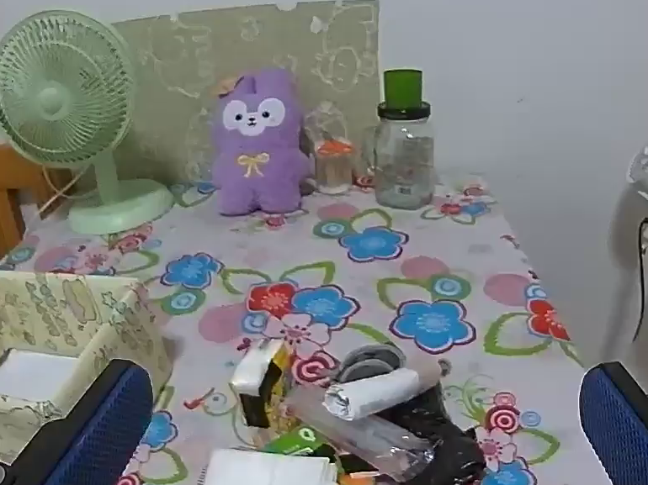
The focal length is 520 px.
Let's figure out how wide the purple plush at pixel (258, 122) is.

12.1 centimeters

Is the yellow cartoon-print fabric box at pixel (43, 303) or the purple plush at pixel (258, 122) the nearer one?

the yellow cartoon-print fabric box

